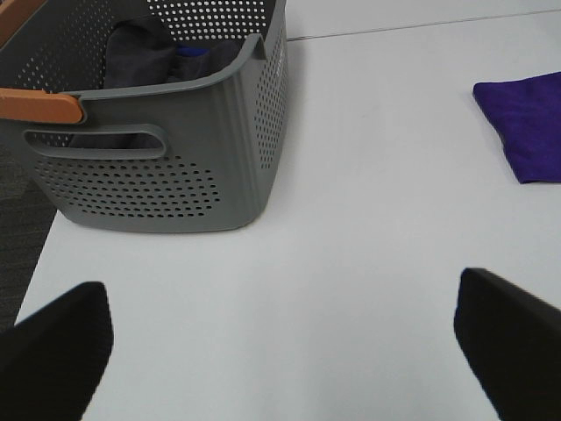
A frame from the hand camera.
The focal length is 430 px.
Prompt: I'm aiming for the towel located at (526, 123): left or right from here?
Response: right

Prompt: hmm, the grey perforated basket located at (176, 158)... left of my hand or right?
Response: left

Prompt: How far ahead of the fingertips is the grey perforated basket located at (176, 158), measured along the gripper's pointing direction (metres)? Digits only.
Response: 0.219

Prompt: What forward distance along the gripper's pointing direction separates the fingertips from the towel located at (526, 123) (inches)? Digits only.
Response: 13.8

